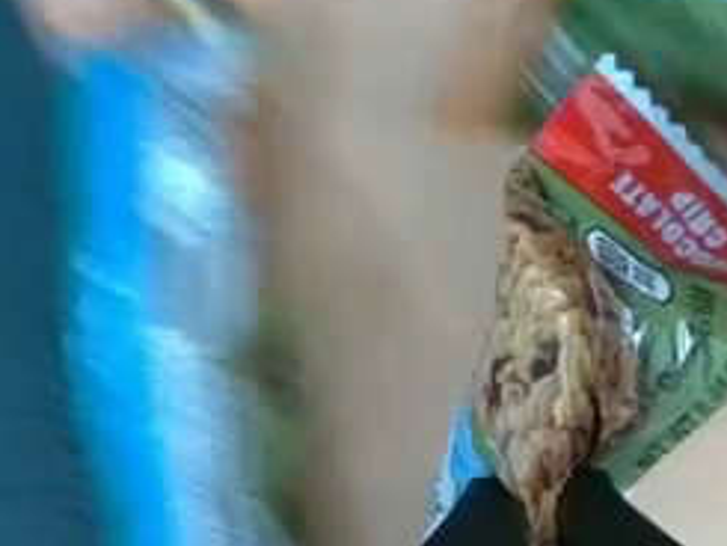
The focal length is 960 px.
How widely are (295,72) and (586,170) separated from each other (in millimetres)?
54

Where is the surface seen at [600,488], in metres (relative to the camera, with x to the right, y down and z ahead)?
(0.025, 0.023, 0.098)

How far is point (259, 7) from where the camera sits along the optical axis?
0.149 meters

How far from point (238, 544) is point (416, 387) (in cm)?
3.6

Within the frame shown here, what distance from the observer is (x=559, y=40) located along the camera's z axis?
14.0 cm

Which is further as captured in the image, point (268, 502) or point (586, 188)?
point (268, 502)

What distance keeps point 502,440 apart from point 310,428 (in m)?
0.058

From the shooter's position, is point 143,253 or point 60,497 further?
point 60,497

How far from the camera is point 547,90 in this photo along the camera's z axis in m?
0.142

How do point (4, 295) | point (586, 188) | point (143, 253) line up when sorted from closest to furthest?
point (586, 188), point (143, 253), point (4, 295)

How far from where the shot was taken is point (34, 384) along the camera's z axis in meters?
0.161

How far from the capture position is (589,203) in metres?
0.112

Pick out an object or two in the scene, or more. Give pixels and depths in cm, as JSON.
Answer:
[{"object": "blue bar", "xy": [167, 348], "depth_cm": 13.4}, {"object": "green-and-red granola bar", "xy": [612, 286], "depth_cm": 10.9}]

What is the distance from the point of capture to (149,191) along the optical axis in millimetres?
133

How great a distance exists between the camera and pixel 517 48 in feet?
0.468

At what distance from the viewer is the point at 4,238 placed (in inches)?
6.25

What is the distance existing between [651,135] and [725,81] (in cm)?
2.7

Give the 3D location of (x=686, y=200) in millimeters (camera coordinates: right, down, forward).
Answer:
(38, -8, 110)
